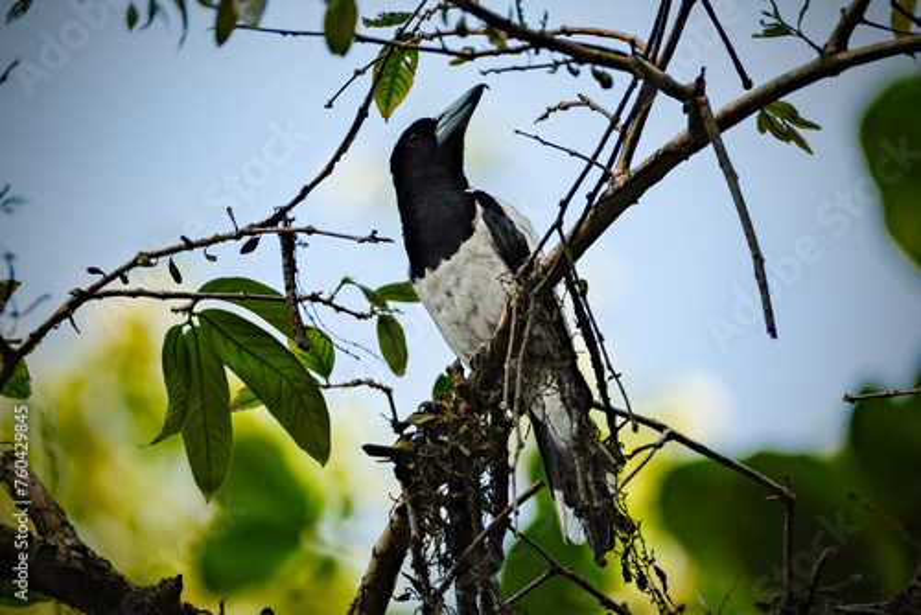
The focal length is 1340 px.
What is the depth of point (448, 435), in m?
0.774
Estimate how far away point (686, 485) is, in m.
0.994
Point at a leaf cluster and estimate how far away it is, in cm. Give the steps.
Position in the image: (256, 372)
Endpoints: (151, 442), (415, 299)
Size in the image = √((415 - 151)² + (442 - 299)²) = 300 px
True size ≈ 17.0 cm
Depth = focal length · true size / size in the image = 1340 · 17.0 / 300 = 75.9 cm
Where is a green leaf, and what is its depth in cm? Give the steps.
Position in the image: (207, 417)
Endpoints: (198, 328), (210, 498)
Size in the image = √((210 - 198)² + (498 - 328)²) = 170 px
True size ≈ 9.7 cm
Depth = focal length · true size / size in the image = 1340 · 9.7 / 170 = 76.5 cm
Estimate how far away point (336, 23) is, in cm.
54.0
